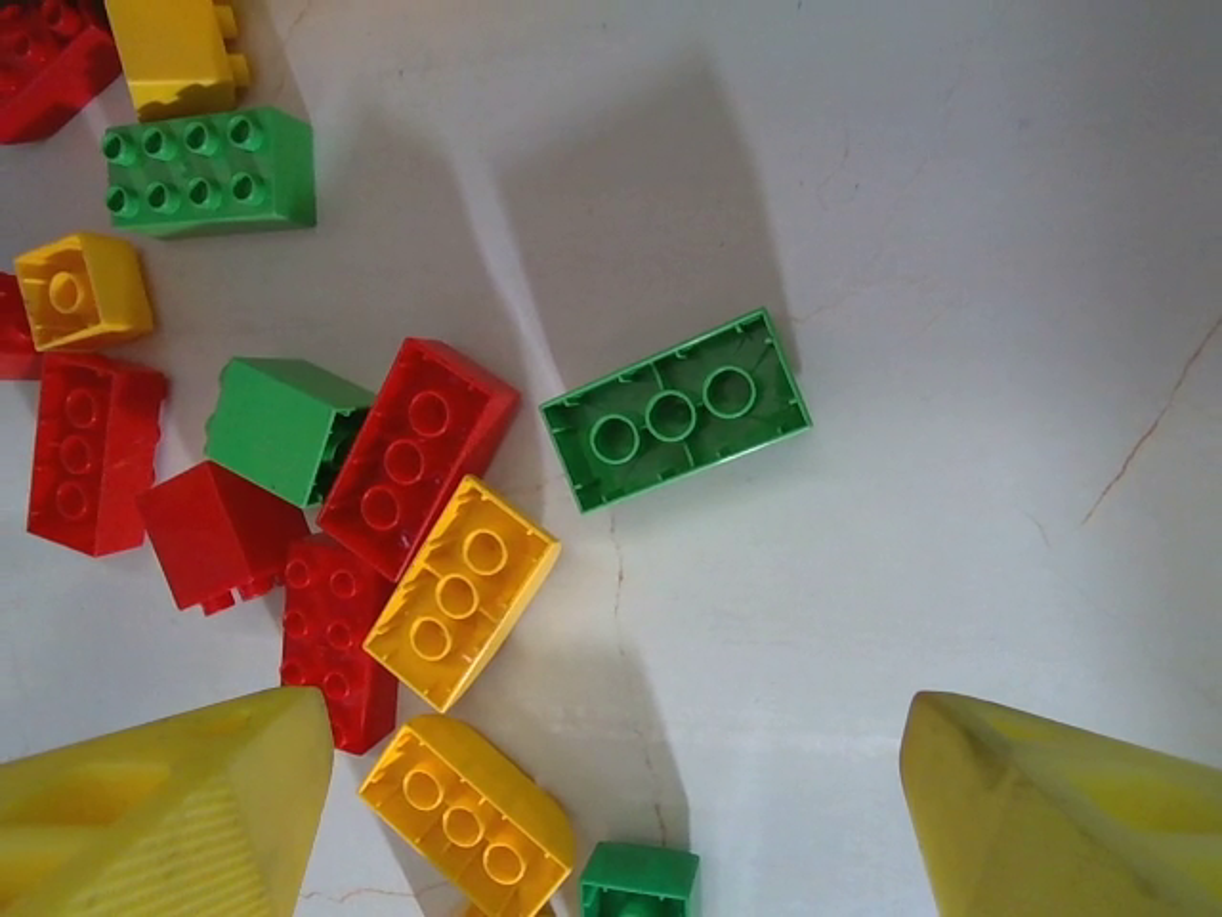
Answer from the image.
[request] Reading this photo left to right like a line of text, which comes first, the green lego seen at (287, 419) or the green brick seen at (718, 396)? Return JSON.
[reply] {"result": "the green lego"}
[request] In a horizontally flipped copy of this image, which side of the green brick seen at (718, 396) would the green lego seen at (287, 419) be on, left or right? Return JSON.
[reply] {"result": "right"}
